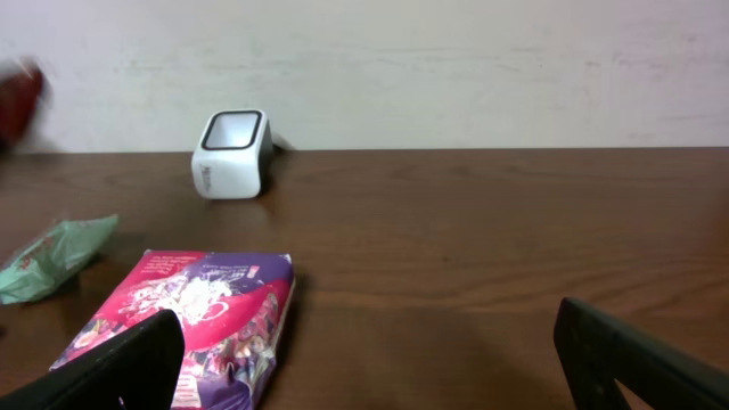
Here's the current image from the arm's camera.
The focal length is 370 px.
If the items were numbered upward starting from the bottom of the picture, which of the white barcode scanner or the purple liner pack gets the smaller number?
the purple liner pack
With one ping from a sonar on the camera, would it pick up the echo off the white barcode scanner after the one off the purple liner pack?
yes
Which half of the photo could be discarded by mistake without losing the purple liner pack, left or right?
right
